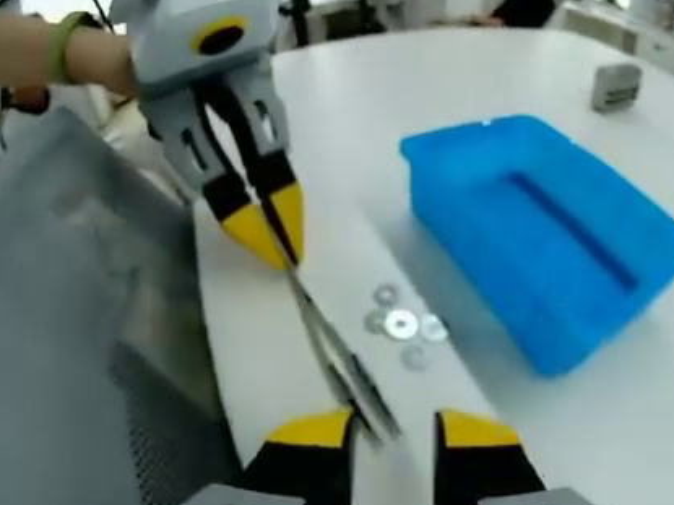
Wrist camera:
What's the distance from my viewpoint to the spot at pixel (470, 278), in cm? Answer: about 18.7 cm
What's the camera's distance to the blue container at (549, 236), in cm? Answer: about 20.1 cm
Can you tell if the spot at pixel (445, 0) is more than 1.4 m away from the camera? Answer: yes
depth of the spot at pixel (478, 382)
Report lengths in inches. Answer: about 5.9 in
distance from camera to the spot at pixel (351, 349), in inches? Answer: about 6.9 in
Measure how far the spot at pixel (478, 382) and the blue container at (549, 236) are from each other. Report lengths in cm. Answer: about 11.8 cm
